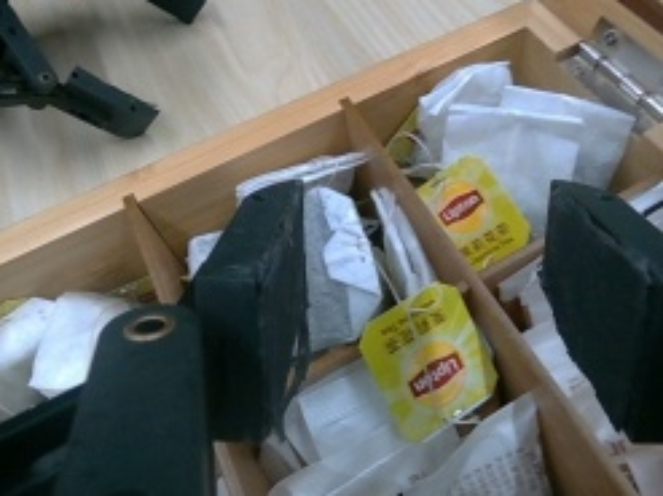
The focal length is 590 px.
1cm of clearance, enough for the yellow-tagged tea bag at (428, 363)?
no

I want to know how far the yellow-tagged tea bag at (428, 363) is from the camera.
about 13.9cm

